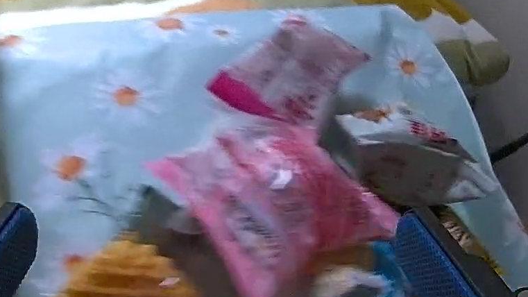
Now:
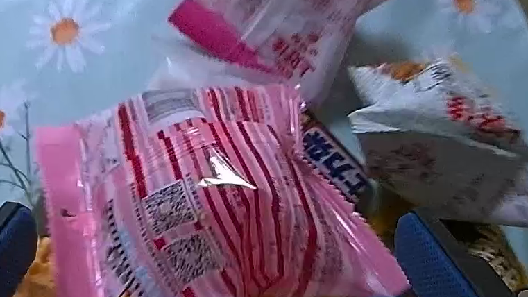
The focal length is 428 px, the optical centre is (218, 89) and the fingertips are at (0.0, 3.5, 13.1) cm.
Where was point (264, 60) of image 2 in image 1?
[278, 114]
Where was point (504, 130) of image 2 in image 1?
[447, 139]
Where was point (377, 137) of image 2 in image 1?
[370, 148]
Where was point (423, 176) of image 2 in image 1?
[398, 176]
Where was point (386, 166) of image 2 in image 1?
[374, 173]
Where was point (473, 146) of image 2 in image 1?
[429, 150]
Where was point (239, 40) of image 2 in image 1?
[260, 101]
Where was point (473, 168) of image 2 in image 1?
[429, 167]
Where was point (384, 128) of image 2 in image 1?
[373, 142]
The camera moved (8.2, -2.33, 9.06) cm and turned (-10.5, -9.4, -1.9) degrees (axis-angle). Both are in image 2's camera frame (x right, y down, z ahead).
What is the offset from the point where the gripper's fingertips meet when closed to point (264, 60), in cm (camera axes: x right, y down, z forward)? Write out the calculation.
Match in image 1: (278, 114)
Lens distortion: small
Without the rotation = (278, 114) rotated by (10.5, 9.4, 1.9) degrees = (353, 38)
Shift in x = 353 - 264 = 89 px
Pixels from centre = 353 - 218 = 135 px
Depth = (focal length * move right - pixels from centre * move ahead) / shift = (428 * 8.2 - 135 * 9.06) / 89 = (3509.6 - 1223.1) / 89 = 2286.5 / 89 = 25.7 cm
Right of the camera = (x - centre x) * depth / focal length = (264 - 218) * 25.7 / 428 = 2.8 cm
Down from the camera = (y - centre y) * depth / focal length = (60 - 89) * 25.7 / 428 = -1.7 cm
From the fingertips = (right, down, depth) - fingertips = (2.8, -1.7, 25.7) - (0.0, 3.5, 13.1) = (2.8, -5.2, 12.6) cm
Between the fingers? no
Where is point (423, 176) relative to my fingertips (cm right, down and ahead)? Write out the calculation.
Match in image 1: (398, 176)
Lens distortion: significant, but it mostly cancels in the depth
Without the rotation = (398, 176) rotated by (10.5, 9.4, 1.9) degrees = (480, 108)
Shift in y = 108 - 176 = -68 px
Pixels from centre = 108 - 89 = 19 px
Depth = (focal length * move down - pixels from centre * move ahead) / shift = (428 * (-2.33) - 19 * 9.06) / (-68) = (-997.24 - 172.14) / (-68) = -1169.38 / (-68) = 17.2 cm
Right of the camera ~ 9.2 cm
Down from the camera ~ 3.9 cm
From the fingertips = (right, down, depth) - fingertips = (9.2, 3.9, 17.2) - (0.0, 3.5, 13.1) = (9.2, 0.4, 4.1) cm
Between the fingers? no
